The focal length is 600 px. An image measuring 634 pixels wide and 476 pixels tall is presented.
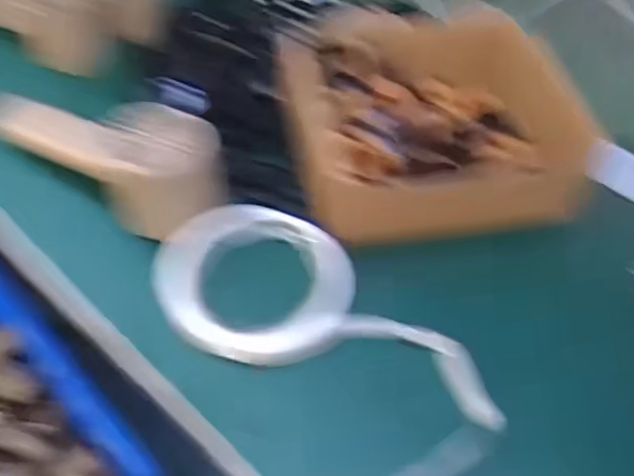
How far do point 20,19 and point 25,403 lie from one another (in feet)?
1.986

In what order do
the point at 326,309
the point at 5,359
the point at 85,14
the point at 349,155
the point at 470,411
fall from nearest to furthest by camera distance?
the point at 470,411 < the point at 326,309 < the point at 349,155 < the point at 85,14 < the point at 5,359

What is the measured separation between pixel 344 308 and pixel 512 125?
189 millimetres

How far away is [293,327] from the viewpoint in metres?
0.325

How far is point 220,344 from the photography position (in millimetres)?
317

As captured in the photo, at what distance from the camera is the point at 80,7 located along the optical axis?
0.452 meters

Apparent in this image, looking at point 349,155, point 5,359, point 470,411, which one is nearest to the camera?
point 470,411

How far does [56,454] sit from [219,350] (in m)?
0.659

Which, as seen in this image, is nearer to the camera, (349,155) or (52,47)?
(349,155)

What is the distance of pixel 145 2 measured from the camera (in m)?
0.461

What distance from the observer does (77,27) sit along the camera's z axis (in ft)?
1.502

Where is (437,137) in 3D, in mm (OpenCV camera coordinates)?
(78, -65, 394)

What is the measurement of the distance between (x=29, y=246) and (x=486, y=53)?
0.332 metres

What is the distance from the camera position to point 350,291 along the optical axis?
0.335 metres

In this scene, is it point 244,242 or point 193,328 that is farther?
point 244,242

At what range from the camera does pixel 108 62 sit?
474 millimetres

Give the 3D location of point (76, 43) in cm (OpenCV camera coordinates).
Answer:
(-18.6, -15.1, 46.4)

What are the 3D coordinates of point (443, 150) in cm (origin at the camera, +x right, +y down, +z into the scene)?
(8.2, -5.7, 39.3)

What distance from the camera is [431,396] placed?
0.309 m

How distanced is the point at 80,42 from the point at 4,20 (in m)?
0.071

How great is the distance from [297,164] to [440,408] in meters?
0.179

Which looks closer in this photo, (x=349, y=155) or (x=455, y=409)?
(x=455, y=409)

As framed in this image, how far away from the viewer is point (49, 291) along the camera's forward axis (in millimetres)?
347
